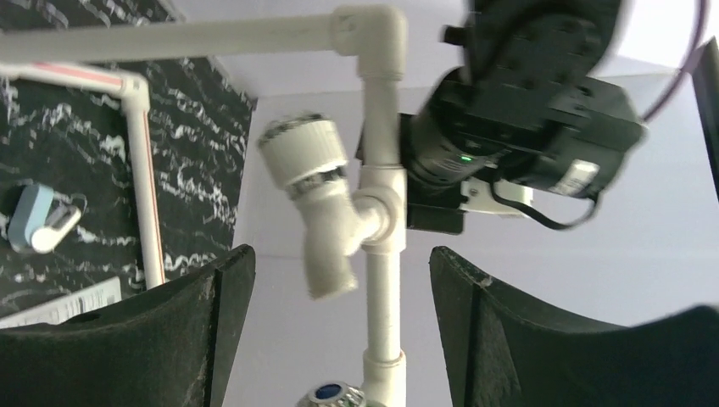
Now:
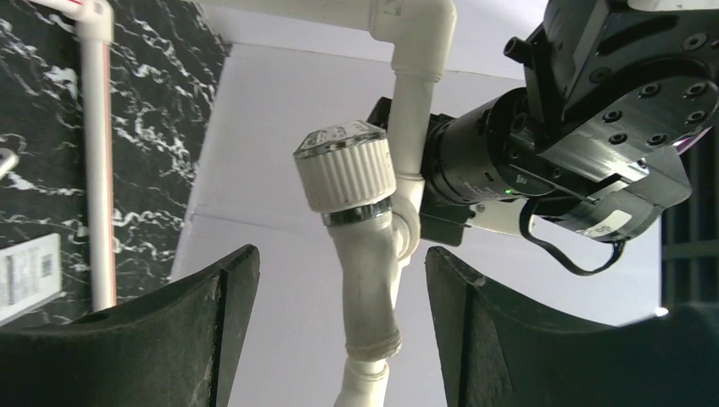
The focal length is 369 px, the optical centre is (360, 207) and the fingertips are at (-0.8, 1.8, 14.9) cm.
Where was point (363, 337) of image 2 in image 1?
[318, 277]
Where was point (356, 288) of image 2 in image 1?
[313, 240]
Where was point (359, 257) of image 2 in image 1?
[316, 218]
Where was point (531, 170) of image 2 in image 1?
[479, 133]
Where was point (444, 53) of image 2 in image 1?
[399, 53]
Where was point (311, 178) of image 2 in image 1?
[269, 159]
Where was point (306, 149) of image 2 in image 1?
[262, 135]
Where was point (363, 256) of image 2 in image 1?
[319, 216]
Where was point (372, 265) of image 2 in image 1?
[325, 222]
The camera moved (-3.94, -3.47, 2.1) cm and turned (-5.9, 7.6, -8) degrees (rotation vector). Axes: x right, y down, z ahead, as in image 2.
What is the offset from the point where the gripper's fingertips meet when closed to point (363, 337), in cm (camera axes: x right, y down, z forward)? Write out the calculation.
Match in image 1: (318, 277)
Lens distortion: small
With the camera's turn undone = (318, 277) rotated by (5.9, -7.6, 8) degrees = (261, 230)
Shift in y = 230 - 337 = -107 px
Pixels from centre = 230 - 207 = 23 px
Depth = (focal length * move down - pixels from centre * move ahead) / shift = (369 * (-3.47) - 23 * 2.1) / (-107) = (-1280.43 - 48.3) / (-107) = -1328.73 / (-107) = 12.4 cm
Right of the camera = (x - centre x) * depth / focal length = (363 - 360) * 12.4 / 369 = 0.1 cm
Down from the camera = (y - centre y) * depth / focal length = (337 - 207) * 12.4 / 369 = 4.4 cm
Offset = (right, down, depth) - fingertips = (0.1, 4.4, 12.4) - (-0.8, 1.8, 14.9) = (0.9, 2.6, -2.5) cm
Between the fingers? maybe
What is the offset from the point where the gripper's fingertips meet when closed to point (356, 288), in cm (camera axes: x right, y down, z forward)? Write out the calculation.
Match in image 1: (313, 240)
Lens distortion: small
With the camera's turn undone = (313, 240) rotated by (5.9, -7.6, 8) degrees = (261, 192)
Shift in y = 192 - 288 = -96 px
Pixels from centre = 192 - 207 = -15 px
Depth = (focal length * move down - pixels from centre * move ahead) / shift = (369 * (-3.47) - (-15) * 2.1) / (-96) = (-1280.43 - (-31.5)) / (-96) = -1248.93 / (-96) = 13.0 cm
Right of the camera = (x - centre x) * depth / focal length = (356 - 360) * 13.0 / 369 = -0.1 cm
Down from the camera = (y - centre y) * depth / focal length = (288 - 207) * 13.0 / 369 = 2.9 cm
Offset = (right, down, depth) - fingertips = (-0.1, 2.9, 13.0) - (-0.8, 1.8, 14.9) = (0.7, 1.1, -1.9) cm
Between the fingers? yes
